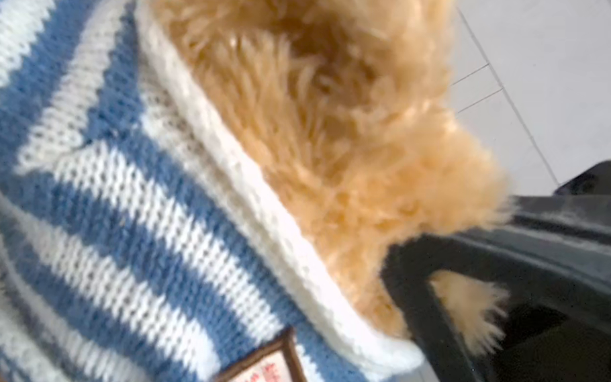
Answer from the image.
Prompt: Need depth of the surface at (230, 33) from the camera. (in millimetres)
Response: 78 millimetres

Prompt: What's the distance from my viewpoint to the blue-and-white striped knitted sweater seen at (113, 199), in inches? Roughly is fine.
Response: 3 inches

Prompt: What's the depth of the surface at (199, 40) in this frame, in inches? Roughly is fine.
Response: 3 inches

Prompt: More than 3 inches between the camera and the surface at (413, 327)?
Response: Yes

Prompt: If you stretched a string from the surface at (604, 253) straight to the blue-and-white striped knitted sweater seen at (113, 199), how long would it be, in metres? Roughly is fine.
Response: 0.11 metres

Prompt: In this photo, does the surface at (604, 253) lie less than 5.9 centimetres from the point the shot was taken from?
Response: No

